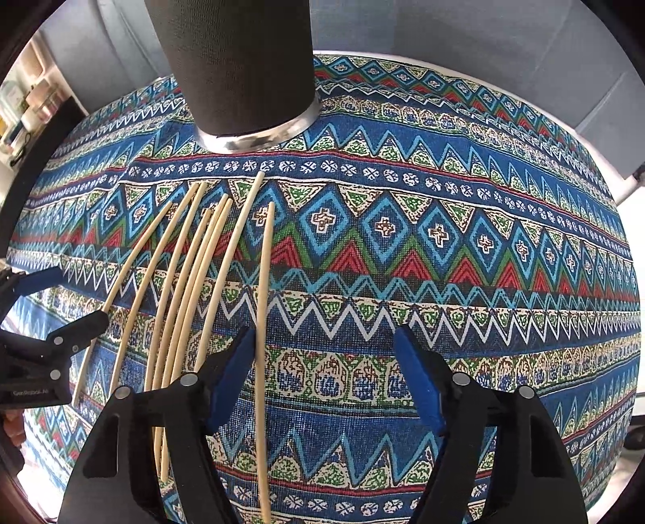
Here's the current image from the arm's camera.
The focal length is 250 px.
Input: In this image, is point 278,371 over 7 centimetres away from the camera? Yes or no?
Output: yes
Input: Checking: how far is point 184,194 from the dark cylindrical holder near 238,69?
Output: Around 9.7 centimetres.
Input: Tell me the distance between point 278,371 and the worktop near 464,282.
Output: It's about 11.8 centimetres.
